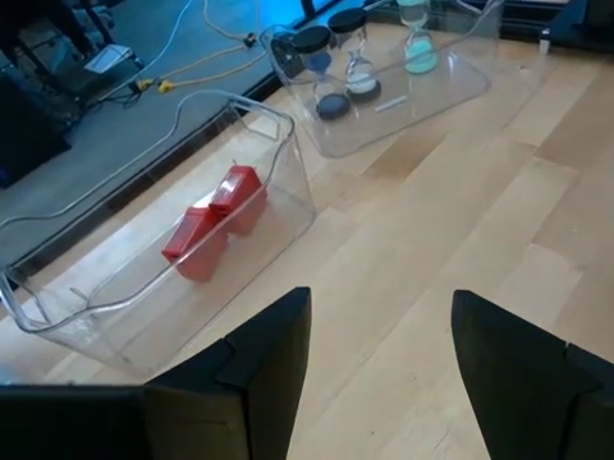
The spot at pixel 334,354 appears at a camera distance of 322 millimeters.
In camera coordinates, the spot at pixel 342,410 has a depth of 291 millimeters.
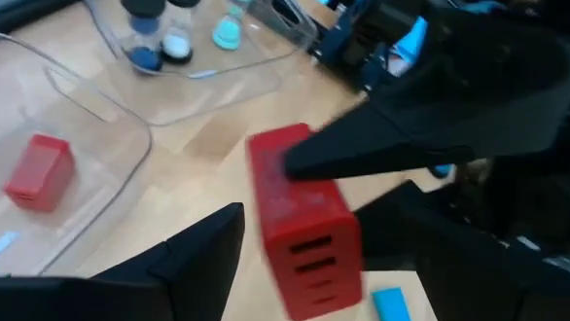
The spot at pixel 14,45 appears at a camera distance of 374 millimeters.
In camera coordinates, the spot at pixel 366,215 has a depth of 142 millimeters.
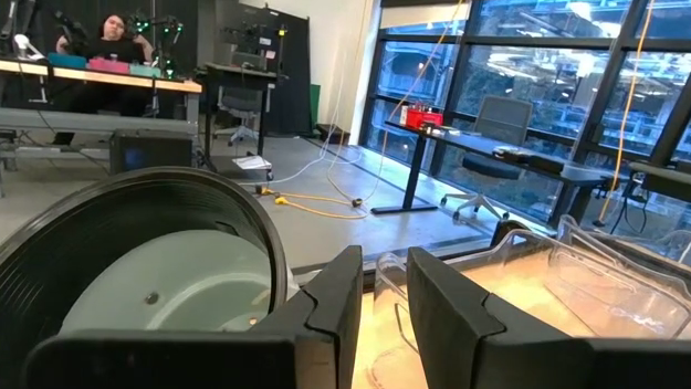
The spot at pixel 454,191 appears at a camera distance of 4073 millimeters.
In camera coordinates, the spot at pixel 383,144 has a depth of 5177 millimeters.
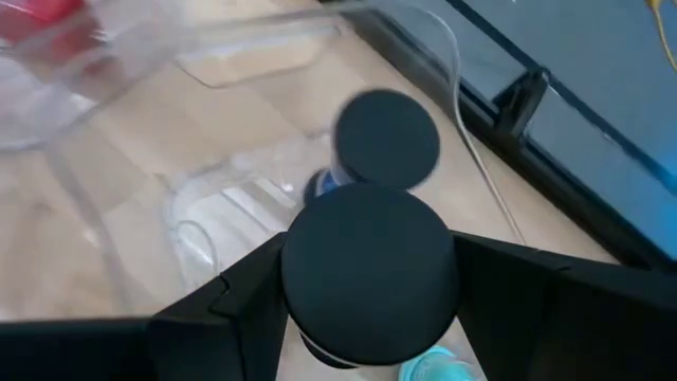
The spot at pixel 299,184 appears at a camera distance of 235 millimeters.
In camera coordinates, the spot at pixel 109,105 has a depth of 221 millimeters.
